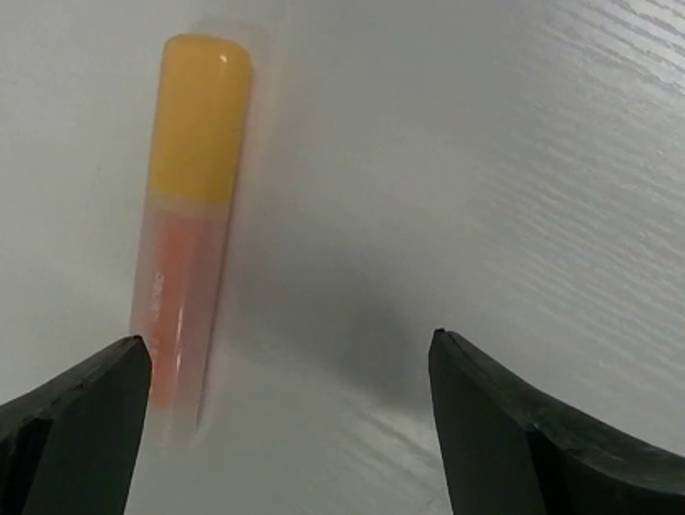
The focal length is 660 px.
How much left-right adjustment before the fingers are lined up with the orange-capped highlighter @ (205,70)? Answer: 2.1 cm left
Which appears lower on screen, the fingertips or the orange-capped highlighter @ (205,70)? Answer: the fingertips
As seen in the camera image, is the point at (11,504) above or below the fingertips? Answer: below
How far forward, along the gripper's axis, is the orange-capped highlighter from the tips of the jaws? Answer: 6.1 cm
